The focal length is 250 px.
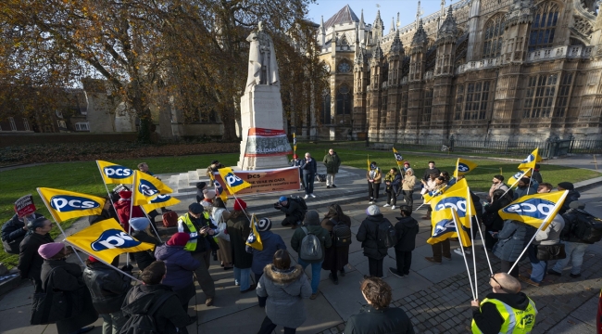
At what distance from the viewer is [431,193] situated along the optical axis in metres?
7.27

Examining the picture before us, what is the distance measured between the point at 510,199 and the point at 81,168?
2069cm

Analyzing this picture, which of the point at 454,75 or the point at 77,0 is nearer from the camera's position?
the point at 77,0

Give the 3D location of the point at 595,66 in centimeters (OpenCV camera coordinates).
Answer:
(2546, -870, 2136)

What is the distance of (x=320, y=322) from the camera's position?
3.71 metres

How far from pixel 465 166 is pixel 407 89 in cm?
3013

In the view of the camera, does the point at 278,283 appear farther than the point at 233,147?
No

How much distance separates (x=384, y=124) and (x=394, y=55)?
9.70 meters

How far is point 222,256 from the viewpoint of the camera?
5203 millimetres

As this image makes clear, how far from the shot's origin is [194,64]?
17.2 m

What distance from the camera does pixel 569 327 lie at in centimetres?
356

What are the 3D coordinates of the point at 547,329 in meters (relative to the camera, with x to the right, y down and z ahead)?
(3.53, 2.32, 3.53)

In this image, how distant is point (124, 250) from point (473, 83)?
33.6 metres

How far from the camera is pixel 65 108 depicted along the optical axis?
25453mm

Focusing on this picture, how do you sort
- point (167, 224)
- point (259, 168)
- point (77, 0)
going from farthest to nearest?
point (77, 0) → point (259, 168) → point (167, 224)

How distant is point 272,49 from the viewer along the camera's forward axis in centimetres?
1018

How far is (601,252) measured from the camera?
5582 mm

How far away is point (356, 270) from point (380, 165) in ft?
39.1

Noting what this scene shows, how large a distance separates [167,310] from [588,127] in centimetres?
3326

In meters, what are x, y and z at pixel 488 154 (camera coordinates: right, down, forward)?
(15.44, -1.03, 20.31)

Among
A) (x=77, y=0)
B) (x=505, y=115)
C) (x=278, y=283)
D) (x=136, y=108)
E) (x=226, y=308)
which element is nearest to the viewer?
(x=278, y=283)

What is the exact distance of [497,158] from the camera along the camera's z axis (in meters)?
18.5

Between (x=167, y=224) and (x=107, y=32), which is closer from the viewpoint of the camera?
(x=167, y=224)
